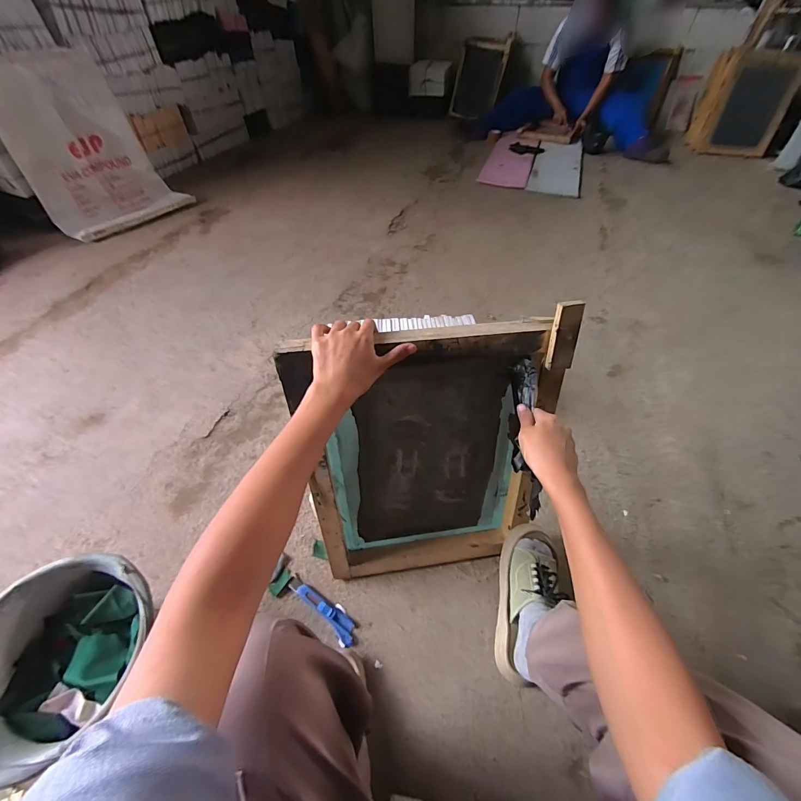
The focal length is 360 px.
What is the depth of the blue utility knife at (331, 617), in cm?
64.9
